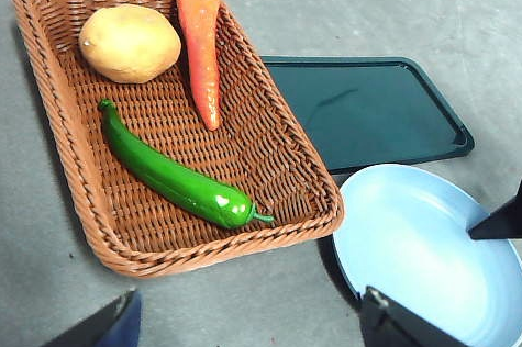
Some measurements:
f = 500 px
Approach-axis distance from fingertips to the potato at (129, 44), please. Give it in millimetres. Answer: Approx. 306 millimetres.
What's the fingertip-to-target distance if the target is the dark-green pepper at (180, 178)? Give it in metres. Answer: Approx. 0.249 metres.
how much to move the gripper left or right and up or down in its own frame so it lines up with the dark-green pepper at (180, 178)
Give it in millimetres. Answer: Left by 53 millimetres / down by 40 millimetres.
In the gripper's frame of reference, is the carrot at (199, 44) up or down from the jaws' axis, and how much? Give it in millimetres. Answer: Up by 49 millimetres.
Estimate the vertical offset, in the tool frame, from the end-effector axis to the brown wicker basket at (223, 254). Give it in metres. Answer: Down by 0.072 metres.
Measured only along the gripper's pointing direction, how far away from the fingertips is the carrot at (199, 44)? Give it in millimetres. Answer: Approx. 352 millimetres.
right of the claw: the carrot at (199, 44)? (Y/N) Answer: N.
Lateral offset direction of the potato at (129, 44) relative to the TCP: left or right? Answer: Left.
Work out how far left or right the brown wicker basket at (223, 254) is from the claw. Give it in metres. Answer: Left by 0.019 metres.
